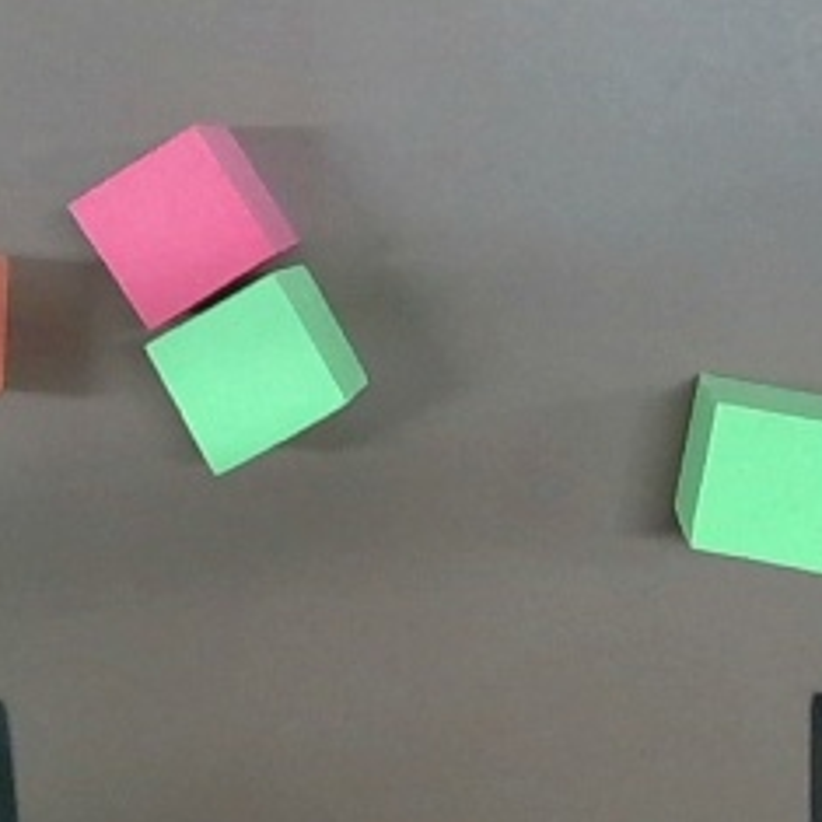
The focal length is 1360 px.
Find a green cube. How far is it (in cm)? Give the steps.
Pixel: (260, 365)
Opposite edges: (178, 411), (337, 323)
Apparent span = sqrt((337 - 178)^2 + (411 - 323)^2) = 182 px
Real span: about 7.1 cm
Distance = focal length * real span / apparent span = 1360 * 7.1 / 182 = 53.1 cm
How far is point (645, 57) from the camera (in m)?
0.571
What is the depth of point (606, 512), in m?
0.588
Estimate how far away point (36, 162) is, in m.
0.582
